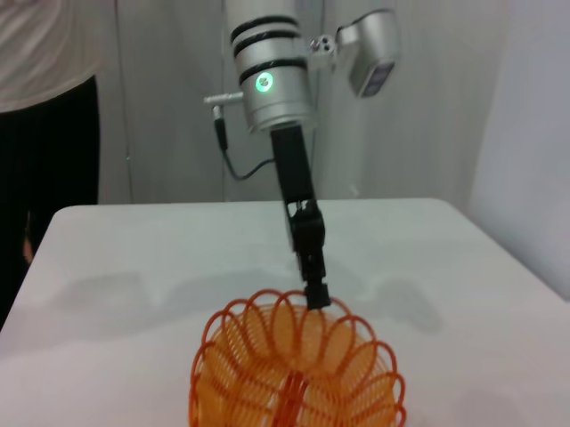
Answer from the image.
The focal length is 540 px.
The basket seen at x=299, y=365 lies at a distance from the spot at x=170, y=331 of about 147 millimeters.
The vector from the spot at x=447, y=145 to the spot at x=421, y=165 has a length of 131 millimeters.
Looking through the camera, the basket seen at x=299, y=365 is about 470 millimeters away.
